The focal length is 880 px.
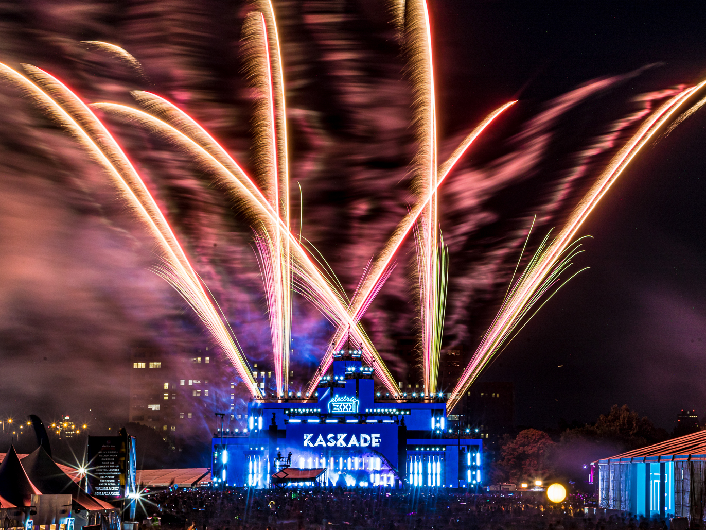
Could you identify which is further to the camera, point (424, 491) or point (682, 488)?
point (424, 491)

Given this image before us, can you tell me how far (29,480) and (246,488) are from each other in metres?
41.3

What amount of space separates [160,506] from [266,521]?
8948mm

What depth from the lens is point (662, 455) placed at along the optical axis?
30407 millimetres

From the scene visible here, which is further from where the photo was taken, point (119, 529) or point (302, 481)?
point (302, 481)

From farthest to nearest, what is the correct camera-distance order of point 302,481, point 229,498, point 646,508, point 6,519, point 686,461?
point 302,481
point 229,498
point 646,508
point 686,461
point 6,519

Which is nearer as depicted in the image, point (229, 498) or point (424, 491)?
point (229, 498)

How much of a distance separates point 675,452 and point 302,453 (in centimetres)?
5156

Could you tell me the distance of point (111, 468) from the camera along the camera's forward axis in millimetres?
23427

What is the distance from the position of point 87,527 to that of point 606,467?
25817 millimetres

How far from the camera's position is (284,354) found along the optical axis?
165ft

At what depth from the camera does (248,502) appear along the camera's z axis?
123ft

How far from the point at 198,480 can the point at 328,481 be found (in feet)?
37.8

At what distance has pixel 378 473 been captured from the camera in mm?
75970

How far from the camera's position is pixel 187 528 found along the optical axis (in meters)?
25.2

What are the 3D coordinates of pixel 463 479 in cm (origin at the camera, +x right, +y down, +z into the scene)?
(992, 1916, 7840)

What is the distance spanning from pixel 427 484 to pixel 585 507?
34.3 m

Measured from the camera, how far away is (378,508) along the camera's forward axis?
35.2 m

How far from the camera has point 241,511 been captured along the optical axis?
33.0 m

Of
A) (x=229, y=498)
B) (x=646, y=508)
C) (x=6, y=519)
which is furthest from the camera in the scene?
(x=229, y=498)

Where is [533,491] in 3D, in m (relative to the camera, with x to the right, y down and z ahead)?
(13.19, 16.53, 64.08)

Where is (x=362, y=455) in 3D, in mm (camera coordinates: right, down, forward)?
(792, 16632, 76593)

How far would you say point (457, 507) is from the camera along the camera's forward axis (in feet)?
118
